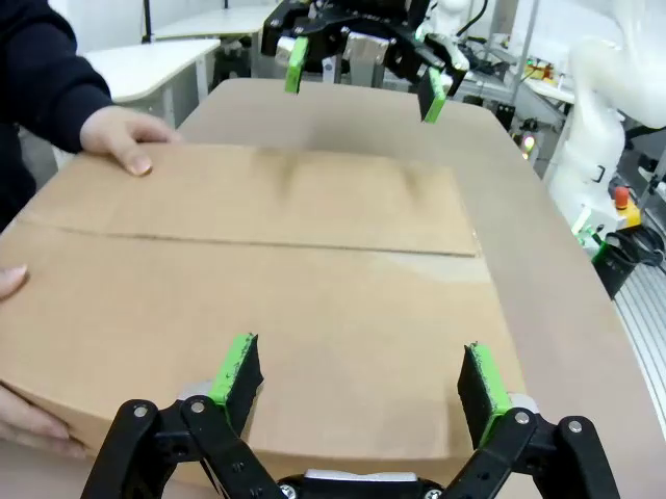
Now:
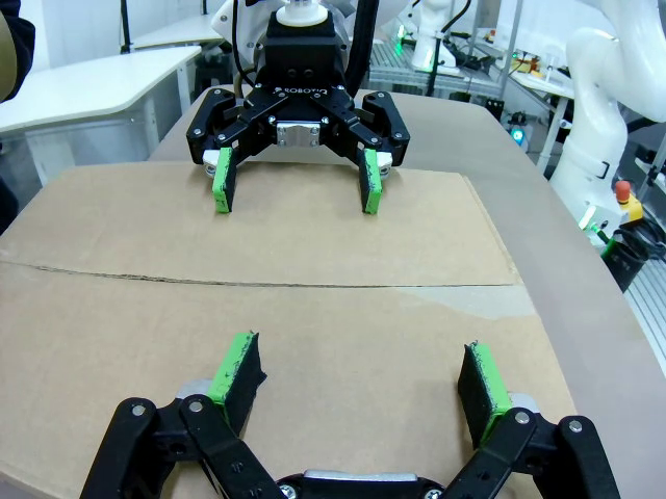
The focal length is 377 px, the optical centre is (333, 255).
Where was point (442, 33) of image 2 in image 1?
[457, 37]
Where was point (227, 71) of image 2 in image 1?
[245, 65]
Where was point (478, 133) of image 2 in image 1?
[478, 133]
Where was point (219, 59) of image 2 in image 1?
[238, 53]
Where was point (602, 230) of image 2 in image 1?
[597, 233]
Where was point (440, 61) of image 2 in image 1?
hidden
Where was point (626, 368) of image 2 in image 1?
[602, 358]
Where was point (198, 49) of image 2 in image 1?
[217, 42]
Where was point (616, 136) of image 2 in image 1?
[613, 141]
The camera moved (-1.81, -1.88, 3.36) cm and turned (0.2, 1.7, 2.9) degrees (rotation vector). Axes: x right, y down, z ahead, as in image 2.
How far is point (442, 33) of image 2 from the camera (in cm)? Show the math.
Match in image 1: (457, 37)
Lens distortion: too large to triangulate
Estimated depth ≈ 138.3 cm
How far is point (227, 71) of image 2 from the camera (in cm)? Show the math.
Match in image 1: (245, 65)
Lens distortion: too large to triangulate
Estimated depth ≈ 233.2 cm
